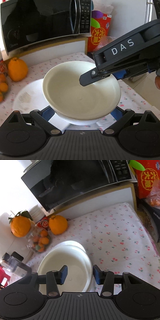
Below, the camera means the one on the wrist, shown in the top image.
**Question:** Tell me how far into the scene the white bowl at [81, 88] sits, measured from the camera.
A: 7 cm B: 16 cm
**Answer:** B

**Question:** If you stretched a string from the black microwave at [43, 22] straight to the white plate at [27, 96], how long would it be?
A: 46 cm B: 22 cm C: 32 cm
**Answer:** C

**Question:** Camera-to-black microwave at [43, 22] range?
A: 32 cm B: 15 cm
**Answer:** A

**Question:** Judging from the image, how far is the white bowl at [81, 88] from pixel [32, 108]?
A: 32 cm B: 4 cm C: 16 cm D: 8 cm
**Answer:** C

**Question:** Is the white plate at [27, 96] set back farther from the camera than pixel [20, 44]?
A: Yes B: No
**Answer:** B

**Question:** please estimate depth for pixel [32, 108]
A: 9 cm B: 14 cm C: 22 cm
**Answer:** C

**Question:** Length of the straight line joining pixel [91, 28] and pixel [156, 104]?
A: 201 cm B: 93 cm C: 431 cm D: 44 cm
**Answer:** B

